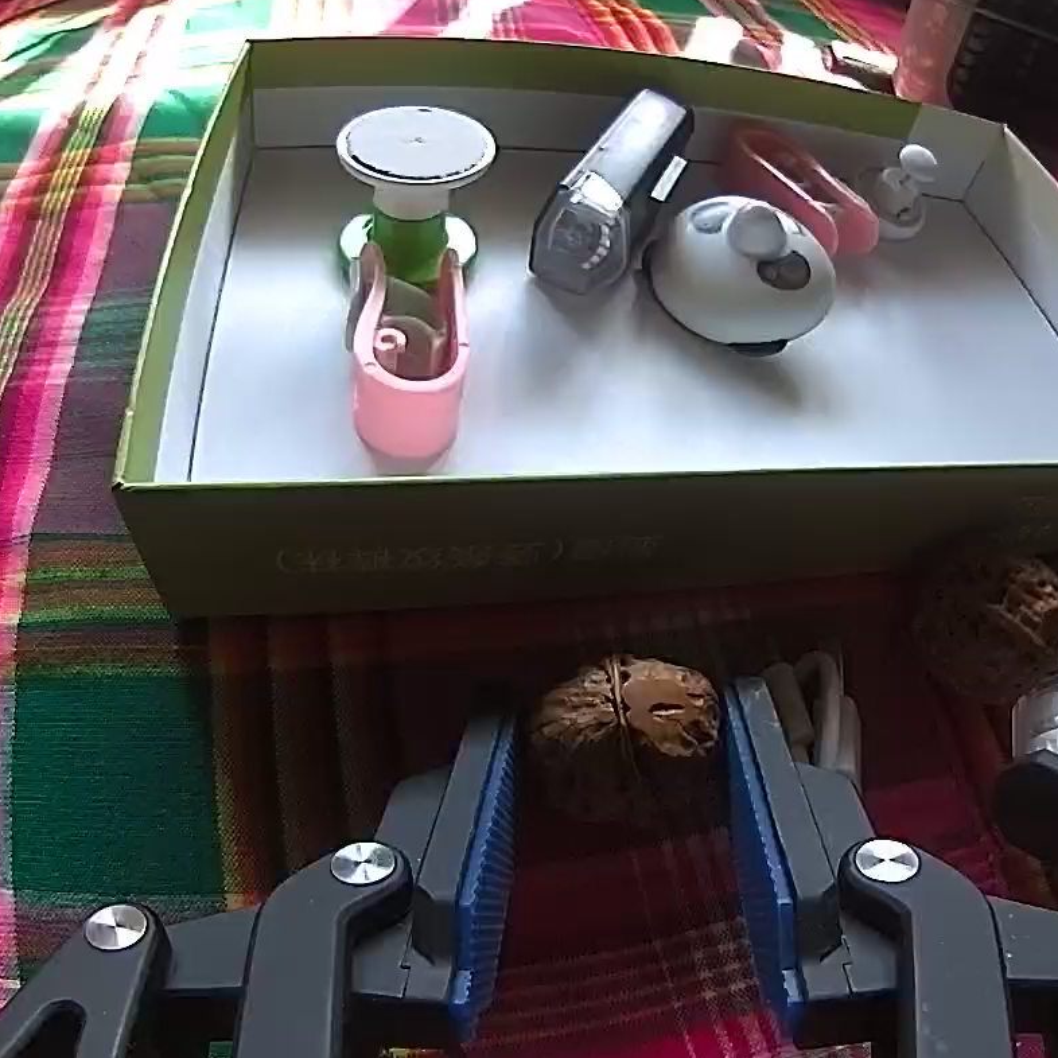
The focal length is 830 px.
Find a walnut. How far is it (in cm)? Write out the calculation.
Location: (623, 741)
Edge pixels: (529, 741), (718, 741)
Size in the image = 718 − 529 = 189 px
True size ≈ 2.5 cm
Depth = focal length × true size ÷ size in the image = 830 × 2.5 ÷ 189 = 11.0 cm
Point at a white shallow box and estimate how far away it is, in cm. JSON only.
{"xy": [991, 382], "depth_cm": 20.6}
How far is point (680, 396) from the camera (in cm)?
17.6
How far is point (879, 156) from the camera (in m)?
0.24
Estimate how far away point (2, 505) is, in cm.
12.5
